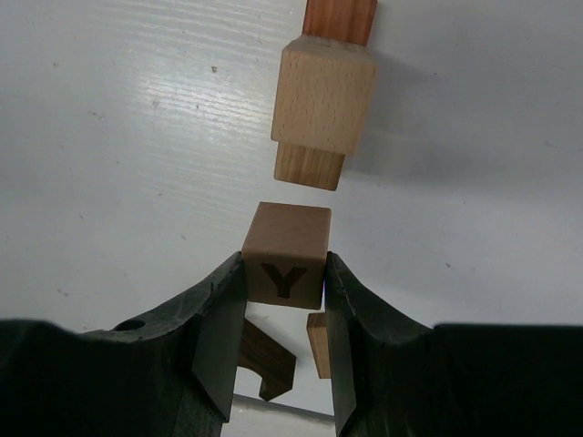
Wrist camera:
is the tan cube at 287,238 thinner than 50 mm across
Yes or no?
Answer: yes
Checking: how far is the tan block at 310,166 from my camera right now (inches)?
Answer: 6.3 in
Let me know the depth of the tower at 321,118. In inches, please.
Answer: 4.6 in
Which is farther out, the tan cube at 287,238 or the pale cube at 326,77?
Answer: the tan cube
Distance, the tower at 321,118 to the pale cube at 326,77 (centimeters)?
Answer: 1.3 cm
